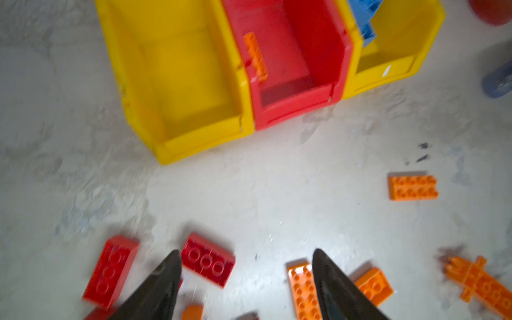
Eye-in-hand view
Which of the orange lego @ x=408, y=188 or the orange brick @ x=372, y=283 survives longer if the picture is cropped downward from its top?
The orange brick.
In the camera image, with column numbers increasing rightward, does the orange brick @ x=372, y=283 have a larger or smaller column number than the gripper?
Larger.
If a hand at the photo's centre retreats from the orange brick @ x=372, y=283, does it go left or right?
Left.
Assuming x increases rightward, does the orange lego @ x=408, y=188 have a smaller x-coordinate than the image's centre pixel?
No.
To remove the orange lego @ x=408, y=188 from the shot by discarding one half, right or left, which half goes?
Right.
